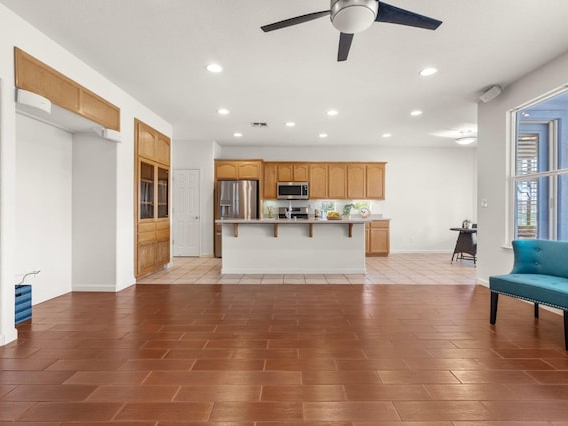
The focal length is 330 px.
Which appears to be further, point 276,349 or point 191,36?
point 191,36

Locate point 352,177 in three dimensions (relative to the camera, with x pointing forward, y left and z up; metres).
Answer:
(8.09, -1.70, 0.88)

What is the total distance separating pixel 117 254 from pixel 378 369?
11.9ft

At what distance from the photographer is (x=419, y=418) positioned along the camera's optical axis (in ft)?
5.55

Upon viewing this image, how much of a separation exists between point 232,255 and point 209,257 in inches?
86.8

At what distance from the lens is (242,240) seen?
18.3ft

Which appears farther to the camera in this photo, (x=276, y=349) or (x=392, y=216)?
(x=392, y=216)

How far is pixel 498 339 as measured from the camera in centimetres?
272

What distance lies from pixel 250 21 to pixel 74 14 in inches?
56.9

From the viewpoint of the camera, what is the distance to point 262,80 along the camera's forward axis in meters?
4.08

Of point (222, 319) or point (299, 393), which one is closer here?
point (299, 393)

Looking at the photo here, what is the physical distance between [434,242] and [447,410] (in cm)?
733

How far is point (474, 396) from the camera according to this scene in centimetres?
189

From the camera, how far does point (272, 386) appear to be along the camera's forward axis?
201 centimetres

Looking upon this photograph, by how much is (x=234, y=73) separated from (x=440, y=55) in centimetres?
226

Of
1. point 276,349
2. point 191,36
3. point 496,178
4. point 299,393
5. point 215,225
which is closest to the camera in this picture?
point 299,393

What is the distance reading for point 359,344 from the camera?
2.64 m

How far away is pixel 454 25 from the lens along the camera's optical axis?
2811 millimetres

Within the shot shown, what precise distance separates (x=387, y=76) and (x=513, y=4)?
59.5 inches

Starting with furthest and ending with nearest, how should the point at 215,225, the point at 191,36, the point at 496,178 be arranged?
the point at 215,225 → the point at 496,178 → the point at 191,36

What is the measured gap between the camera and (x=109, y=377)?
2129 mm

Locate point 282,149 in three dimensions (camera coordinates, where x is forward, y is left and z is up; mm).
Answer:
(8384, 34, 1623)

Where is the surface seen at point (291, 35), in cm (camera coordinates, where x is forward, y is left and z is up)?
(300, -7, 162)
